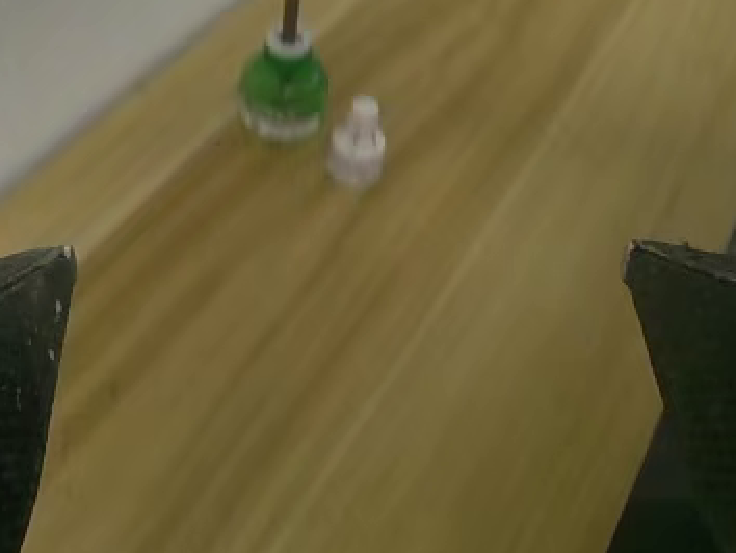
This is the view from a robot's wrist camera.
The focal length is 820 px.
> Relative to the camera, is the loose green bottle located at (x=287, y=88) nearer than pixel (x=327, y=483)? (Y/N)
N
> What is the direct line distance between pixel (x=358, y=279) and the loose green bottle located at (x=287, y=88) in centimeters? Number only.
10.5
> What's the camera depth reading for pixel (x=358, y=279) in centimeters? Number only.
38.0
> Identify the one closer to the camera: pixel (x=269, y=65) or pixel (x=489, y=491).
pixel (x=489, y=491)
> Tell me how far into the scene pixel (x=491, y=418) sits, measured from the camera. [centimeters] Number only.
34.9
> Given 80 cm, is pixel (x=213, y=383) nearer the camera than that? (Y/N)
Y
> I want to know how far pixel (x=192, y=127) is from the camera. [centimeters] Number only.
42.9
